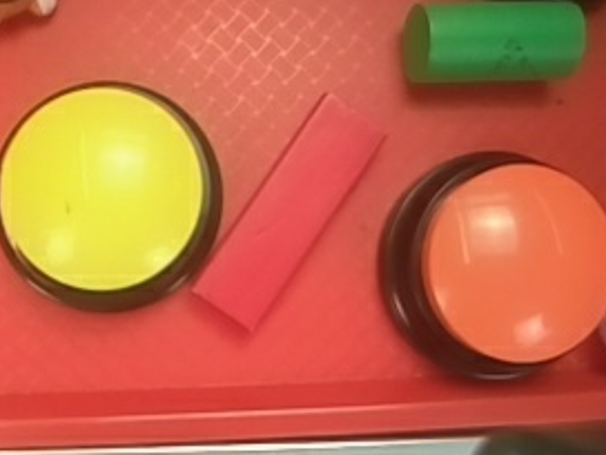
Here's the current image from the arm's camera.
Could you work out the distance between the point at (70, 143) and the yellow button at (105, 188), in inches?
about 0.8 inches

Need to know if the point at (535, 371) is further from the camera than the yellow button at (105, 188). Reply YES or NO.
YES

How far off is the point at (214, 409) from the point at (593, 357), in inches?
about 6.1 inches

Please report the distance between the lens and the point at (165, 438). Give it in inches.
about 10.6 inches

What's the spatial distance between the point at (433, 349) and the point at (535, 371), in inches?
about 2.0 inches

